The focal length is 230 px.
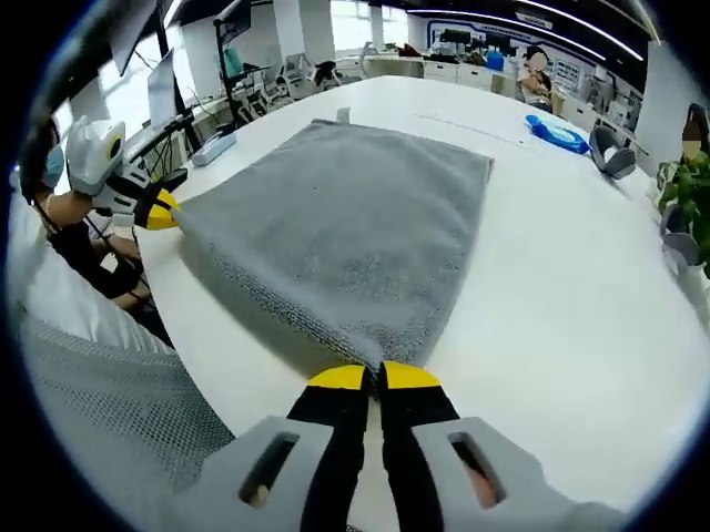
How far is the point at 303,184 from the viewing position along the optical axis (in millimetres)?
269

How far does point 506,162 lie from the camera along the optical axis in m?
0.303

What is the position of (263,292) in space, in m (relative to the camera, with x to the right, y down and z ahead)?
(-0.076, 0.024, 0.158)

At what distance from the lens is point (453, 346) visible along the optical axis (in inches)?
5.91

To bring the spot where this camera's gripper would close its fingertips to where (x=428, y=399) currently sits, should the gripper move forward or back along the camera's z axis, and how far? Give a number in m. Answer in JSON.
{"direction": "back", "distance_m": 0.054}

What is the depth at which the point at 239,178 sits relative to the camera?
303 mm

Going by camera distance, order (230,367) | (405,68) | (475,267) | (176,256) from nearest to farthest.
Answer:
(230,367)
(475,267)
(176,256)
(405,68)

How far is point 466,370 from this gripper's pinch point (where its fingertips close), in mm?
61

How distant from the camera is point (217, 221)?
0.785 ft

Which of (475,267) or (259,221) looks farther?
(259,221)

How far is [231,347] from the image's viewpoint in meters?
0.159

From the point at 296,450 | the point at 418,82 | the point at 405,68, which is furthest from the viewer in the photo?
the point at 405,68

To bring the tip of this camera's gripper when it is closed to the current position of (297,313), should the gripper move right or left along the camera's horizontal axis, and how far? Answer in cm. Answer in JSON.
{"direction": "left", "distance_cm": 5.6}

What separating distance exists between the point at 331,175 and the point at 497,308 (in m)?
0.234

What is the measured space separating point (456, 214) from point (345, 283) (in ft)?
0.426

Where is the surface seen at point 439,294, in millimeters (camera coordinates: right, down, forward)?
(54, 27, 169)

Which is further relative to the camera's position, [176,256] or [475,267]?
[176,256]

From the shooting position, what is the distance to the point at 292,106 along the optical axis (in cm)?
59.9

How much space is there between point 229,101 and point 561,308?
6.936 ft

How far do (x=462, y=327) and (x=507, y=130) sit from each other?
0.485m

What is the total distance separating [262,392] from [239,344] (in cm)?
4.6

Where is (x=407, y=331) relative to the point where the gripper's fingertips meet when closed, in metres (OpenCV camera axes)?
(0.015, -0.007, 0.022)

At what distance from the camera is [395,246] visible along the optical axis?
0.198m

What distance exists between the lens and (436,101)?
0.533m

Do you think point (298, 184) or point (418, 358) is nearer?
point (418, 358)

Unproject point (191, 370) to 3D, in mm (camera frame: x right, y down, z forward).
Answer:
(-153, 98, 143)

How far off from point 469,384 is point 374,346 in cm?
7.3
